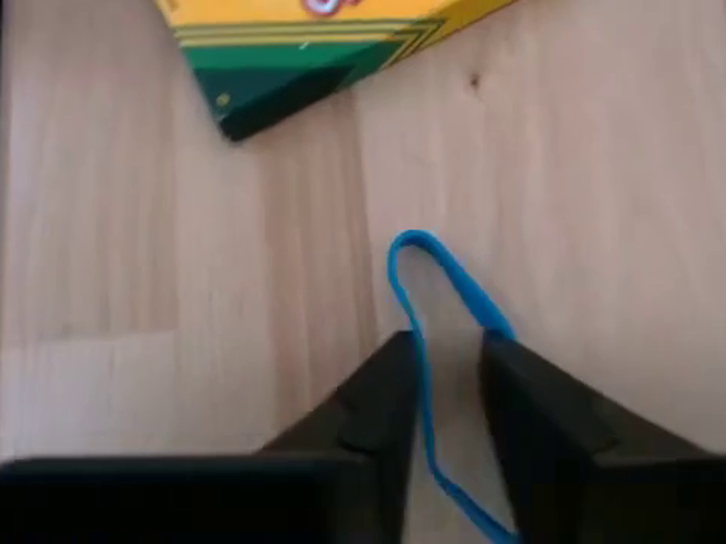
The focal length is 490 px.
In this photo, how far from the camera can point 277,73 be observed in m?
0.100

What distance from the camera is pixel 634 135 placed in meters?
0.100

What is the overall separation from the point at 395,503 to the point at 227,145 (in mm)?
79

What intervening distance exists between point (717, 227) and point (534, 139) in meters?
0.042

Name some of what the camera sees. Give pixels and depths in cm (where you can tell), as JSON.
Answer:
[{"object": "bench", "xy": [637, 227], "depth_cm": 9.8}, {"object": "blue band", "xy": [465, 287]}]

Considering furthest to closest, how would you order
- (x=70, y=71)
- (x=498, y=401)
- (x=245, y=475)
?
(x=70, y=71), (x=498, y=401), (x=245, y=475)

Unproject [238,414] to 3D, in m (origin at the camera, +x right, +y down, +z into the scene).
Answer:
(-0.025, 0.028, 0.100)

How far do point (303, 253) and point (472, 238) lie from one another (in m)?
0.035

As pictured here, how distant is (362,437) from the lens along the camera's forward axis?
62 mm

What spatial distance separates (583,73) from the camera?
0.103 metres

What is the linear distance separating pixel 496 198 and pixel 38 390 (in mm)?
102

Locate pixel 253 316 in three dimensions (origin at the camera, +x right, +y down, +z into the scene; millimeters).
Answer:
(-22, 9, 103)

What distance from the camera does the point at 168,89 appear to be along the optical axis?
0.368 feet

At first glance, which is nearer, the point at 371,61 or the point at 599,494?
the point at 599,494

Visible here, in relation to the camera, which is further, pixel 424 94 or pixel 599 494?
pixel 424 94

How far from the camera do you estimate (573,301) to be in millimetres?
96

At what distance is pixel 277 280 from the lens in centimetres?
10.3

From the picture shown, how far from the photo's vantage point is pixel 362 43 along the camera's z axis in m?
0.101
